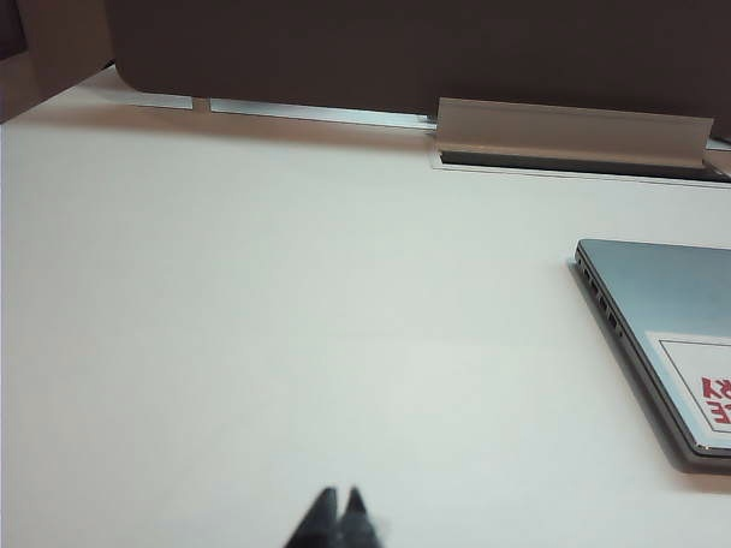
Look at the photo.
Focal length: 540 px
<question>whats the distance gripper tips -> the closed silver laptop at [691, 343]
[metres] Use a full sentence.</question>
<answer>The closed silver laptop at [691, 343] is located 0.322 m from the end effector's fingertips.</answer>
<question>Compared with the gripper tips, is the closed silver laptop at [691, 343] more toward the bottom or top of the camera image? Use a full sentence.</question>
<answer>The closed silver laptop at [691, 343] is closer to the top edge than the gripper tips.</answer>
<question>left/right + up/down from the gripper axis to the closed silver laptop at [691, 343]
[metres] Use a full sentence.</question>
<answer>To center the closed silver laptop at [691, 343] on the tool axis, the gripper moves 0.195 m right and 0.119 m down.</answer>
